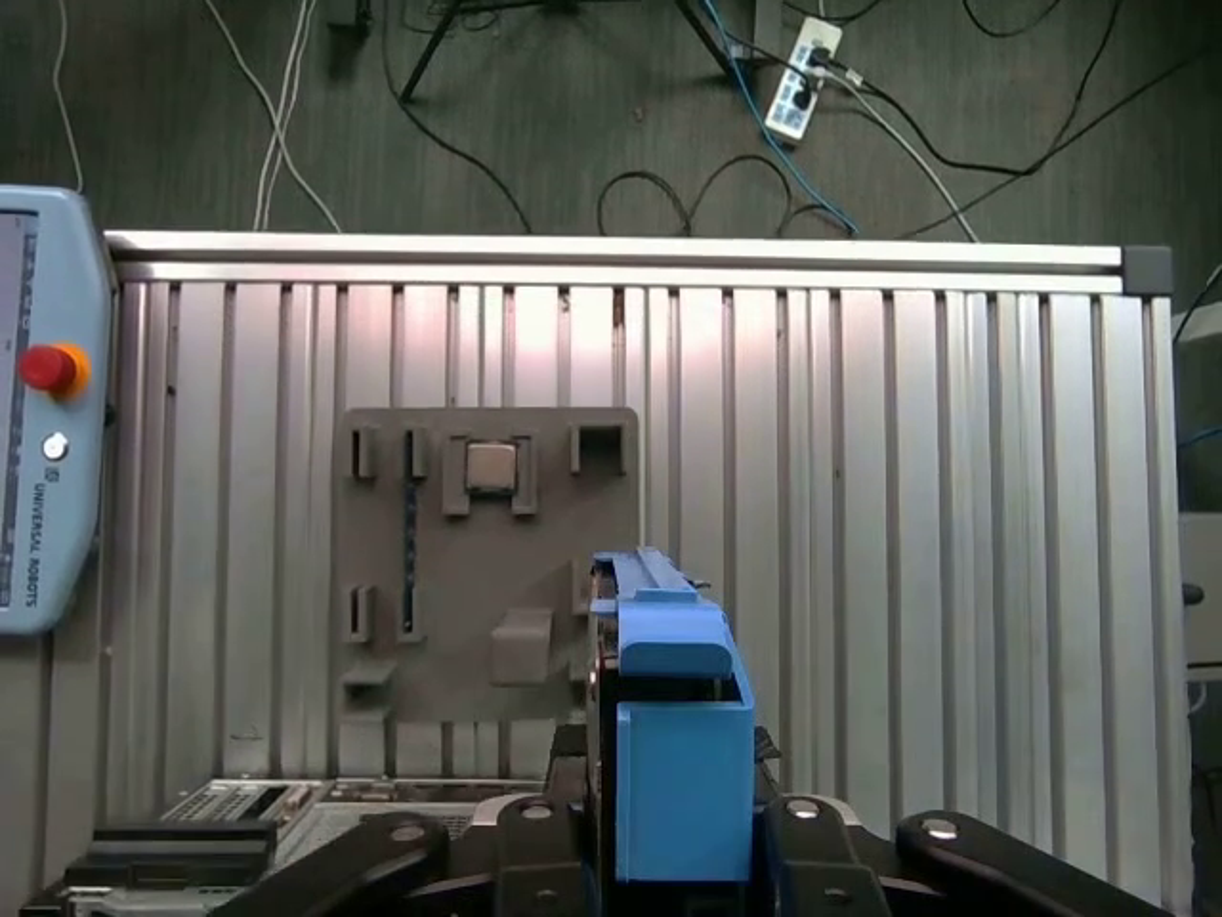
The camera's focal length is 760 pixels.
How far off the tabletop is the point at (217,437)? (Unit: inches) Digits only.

0.0

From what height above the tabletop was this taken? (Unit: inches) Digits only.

21.5

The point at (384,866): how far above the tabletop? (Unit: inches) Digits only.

17.4

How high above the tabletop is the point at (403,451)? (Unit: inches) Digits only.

1.2

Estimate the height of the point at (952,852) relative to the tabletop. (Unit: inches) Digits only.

17.3

